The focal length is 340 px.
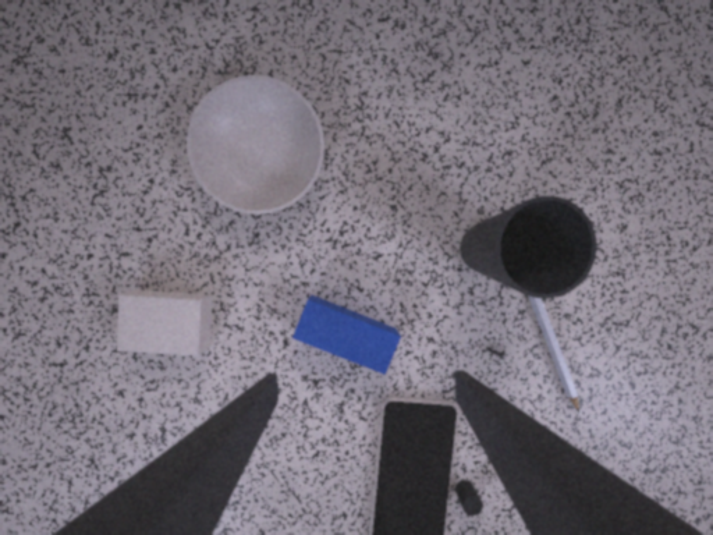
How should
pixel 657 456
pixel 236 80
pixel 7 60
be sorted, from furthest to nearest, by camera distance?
pixel 657 456, pixel 7 60, pixel 236 80

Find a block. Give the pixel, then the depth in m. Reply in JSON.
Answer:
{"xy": [347, 335], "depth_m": 0.284}

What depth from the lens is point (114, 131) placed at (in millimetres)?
299

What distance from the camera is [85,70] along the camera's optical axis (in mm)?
296

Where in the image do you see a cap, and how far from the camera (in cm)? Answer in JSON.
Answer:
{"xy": [468, 498], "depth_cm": 30.5}

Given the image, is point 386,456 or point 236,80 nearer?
point 236,80

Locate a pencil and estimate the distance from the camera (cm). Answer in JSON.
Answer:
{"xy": [554, 350], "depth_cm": 31.2}

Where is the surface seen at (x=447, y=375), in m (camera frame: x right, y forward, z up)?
(0.086, 0.321, -0.102)

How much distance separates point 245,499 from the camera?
0.321 meters

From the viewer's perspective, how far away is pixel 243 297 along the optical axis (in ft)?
1.019

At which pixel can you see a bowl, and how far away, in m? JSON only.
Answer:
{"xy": [255, 144], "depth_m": 0.300}

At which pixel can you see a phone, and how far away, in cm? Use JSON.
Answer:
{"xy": [414, 466], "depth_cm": 31.6}

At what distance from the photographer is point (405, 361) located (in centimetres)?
31.9

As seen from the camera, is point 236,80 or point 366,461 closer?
point 236,80

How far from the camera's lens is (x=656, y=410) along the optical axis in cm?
32.9

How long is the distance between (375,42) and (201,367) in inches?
13.15

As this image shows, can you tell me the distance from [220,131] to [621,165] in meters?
0.365

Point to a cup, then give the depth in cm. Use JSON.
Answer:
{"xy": [534, 247], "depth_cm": 27.5}

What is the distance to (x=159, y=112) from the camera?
0.299m

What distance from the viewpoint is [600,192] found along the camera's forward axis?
1.036 ft

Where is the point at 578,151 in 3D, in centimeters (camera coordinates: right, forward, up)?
(20.5, 31.3, 10.7)

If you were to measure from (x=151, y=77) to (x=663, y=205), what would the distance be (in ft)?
1.582

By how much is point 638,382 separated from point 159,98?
20.37 inches
